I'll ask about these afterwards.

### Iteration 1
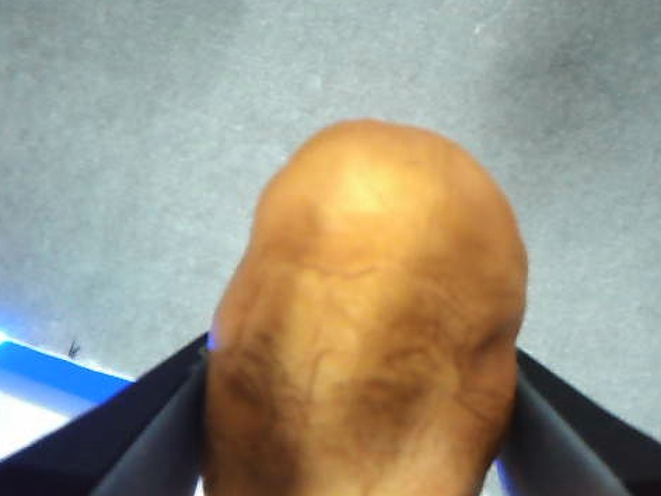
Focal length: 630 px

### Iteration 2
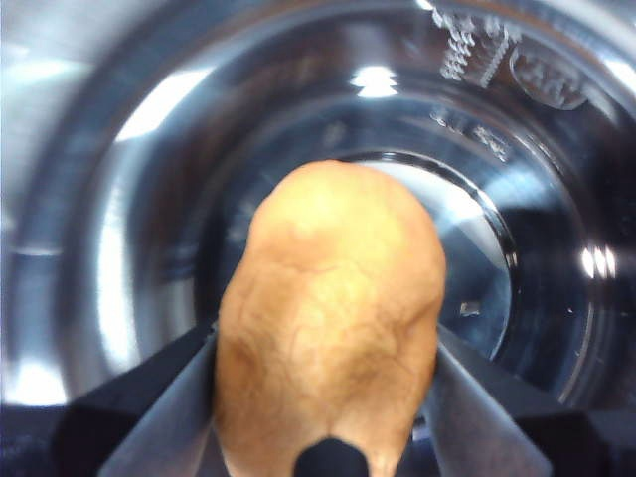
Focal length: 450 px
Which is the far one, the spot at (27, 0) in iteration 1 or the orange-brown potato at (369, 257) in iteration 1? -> The spot at (27, 0) in iteration 1.
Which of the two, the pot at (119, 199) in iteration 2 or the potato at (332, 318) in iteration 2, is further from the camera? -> The pot.
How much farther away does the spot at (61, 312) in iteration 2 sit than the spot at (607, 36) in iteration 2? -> 2.8 centimeters.
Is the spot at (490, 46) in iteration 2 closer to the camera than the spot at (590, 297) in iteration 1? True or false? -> True.
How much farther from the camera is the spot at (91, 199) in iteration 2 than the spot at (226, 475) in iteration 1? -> 5.3 centimeters.
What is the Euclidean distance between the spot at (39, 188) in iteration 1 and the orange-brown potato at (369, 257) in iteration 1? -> 27.1 centimeters.
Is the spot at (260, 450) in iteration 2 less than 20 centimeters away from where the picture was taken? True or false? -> True.
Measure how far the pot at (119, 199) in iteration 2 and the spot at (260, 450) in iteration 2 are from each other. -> 10.1 centimeters.
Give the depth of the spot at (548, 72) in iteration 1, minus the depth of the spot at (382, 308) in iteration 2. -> 19.2 centimeters.
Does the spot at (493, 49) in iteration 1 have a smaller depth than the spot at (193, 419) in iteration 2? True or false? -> False.
